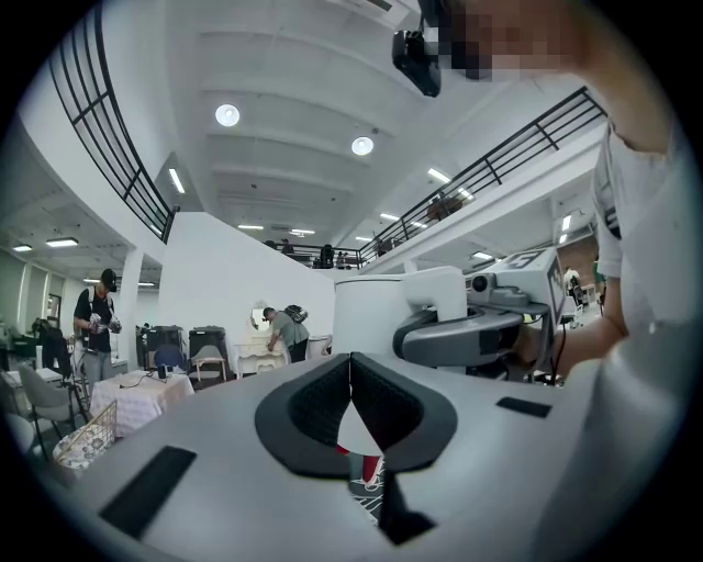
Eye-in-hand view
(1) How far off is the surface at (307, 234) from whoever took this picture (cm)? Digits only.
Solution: 634.2
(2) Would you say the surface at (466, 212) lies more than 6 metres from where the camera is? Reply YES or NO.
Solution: NO
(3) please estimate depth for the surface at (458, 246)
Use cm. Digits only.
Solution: 333.8
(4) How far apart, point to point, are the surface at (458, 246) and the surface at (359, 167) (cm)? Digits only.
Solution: 328.0
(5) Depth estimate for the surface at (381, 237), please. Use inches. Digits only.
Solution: 215.6
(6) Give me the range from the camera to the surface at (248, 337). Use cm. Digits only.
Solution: 266.3
